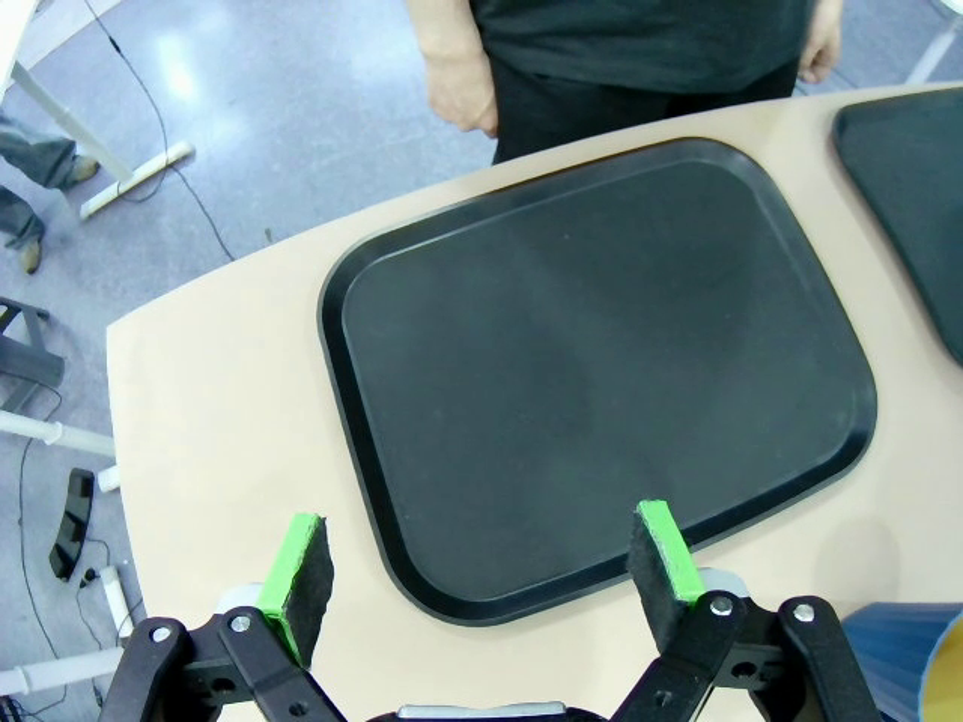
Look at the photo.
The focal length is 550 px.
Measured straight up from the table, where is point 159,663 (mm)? 246
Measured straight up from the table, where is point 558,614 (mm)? 0
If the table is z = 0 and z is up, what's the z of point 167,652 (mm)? 243
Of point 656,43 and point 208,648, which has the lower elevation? point 656,43
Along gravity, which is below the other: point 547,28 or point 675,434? point 675,434
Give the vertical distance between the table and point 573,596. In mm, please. 17
